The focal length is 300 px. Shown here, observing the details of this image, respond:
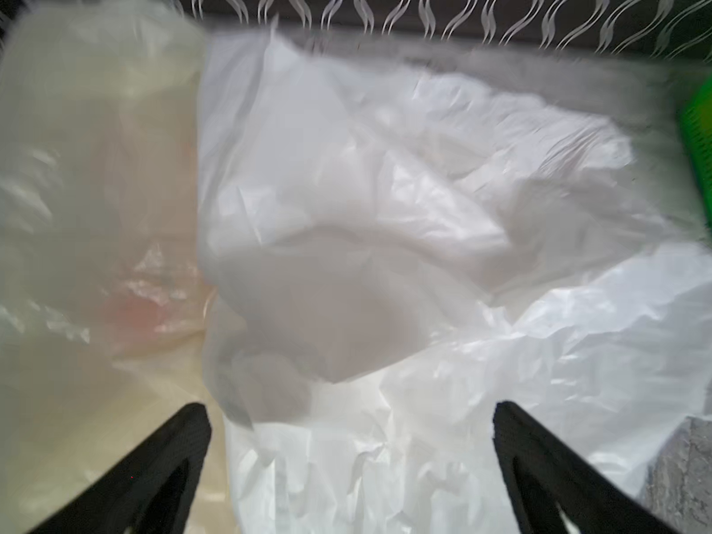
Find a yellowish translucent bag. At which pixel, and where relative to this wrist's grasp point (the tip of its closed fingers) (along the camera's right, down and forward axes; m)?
(73,186), offset (-0.177, -0.093, 0.087)

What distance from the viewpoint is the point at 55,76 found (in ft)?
0.582

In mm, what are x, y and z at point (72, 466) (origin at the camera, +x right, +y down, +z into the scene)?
(-148, 98, 160)

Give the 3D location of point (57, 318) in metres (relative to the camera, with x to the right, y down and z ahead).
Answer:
(-0.177, 0.029, 0.177)

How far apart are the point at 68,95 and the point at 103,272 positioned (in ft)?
0.346

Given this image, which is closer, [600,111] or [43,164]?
[43,164]

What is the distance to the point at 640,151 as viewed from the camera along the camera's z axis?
34.2 cm

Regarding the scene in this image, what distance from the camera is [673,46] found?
40.9 cm

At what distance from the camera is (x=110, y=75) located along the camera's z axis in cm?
18.8

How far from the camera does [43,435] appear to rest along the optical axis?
16.0cm

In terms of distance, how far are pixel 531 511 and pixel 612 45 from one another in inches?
22.56

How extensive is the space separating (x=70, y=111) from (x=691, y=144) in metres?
0.593

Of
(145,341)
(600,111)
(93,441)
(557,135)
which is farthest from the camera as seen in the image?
(600,111)

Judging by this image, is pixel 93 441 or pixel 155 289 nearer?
pixel 93 441

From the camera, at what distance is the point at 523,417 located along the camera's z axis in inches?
3.34

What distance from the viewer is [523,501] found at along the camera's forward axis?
0.279 feet

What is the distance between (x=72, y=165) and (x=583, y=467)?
0.901 feet

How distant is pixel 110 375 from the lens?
0.182m
